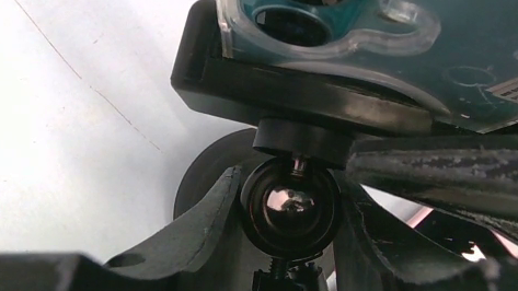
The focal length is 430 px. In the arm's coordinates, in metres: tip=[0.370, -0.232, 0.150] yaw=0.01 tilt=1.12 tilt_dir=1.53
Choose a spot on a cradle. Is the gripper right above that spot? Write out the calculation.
Cradle: pixel (271, 85)
Going straight down, the gripper lands at: (290, 168)
Offset right in the image ≈ -0.009 m
Offset up in the image ≈ 0.016 m
Image right, in the arm's axes = (cos(yaw), sin(yaw)) = (cos(0.01), sin(0.01)) = (1.000, 0.010)
Image up, in the arm's axes = (-sin(yaw), cos(yaw)) = (-0.010, 1.000)
Move = offset right × image right + offset up × image up = -0.009 × (1.000, 0.010) + 0.016 × (-0.010, 1.000) = (-0.009, 0.016) m
Goal = tip + move = (0.370, -0.232) + (-0.009, 0.016) = (0.361, -0.216) m
Distance to move = √((-0.009)² + 0.016²) = 0.018 m
Lined up (within 0.02 m)? 0.018 < 0.02, so yes
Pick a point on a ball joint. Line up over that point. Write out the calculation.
Ball joint: pixel (290, 207)
Going straight down, the gripper lands at: (290, 168)
Offset right in the image ≈ -0.004 m
Offset up in the image ≈ -0.015 m
Image right, in the arm's axes = (cos(yaw), sin(yaw)) = (cos(0.01), sin(0.01)) = (1.000, 0.010)
Image up, in the arm's axes = (-sin(yaw), cos(yaw)) = (-0.010, 1.000)
Move = offset right × image right + offset up × image up = -0.004 × (1.000, 0.010) + (-0.015) × (-0.010, 1.000) = (-0.004, -0.015) m
Goal = tip + move = (0.370, -0.232) + (-0.004, -0.015) = (0.366, -0.247) m
Distance to move = √((-0.004)² + (-0.015)²) = 0.016 m
Already lined up (within 0.02 m)? 0.016 < 0.02, so yes
